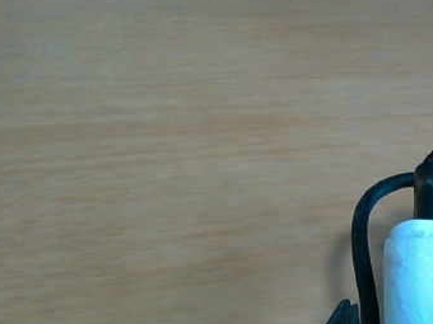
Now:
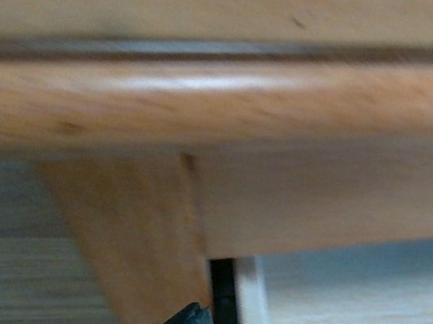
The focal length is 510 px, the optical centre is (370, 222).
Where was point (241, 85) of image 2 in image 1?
out of view
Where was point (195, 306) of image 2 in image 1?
on the gripper
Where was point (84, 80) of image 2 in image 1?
out of view
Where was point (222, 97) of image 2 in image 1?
out of view
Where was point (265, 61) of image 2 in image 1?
out of view
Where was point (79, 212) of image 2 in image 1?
out of view
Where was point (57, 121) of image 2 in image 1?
out of view
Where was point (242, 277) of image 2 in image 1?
out of view
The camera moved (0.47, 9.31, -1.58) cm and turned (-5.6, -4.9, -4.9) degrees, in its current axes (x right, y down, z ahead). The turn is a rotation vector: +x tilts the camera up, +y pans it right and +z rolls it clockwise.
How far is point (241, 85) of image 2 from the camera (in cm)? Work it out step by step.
Match in image 1: out of view, so can't triangulate
Depth ≈ 12.0 cm
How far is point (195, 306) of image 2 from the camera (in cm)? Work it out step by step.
Match in image 1: it moves with the camera, so can't triangulate
Depth ≈ 9.6 cm
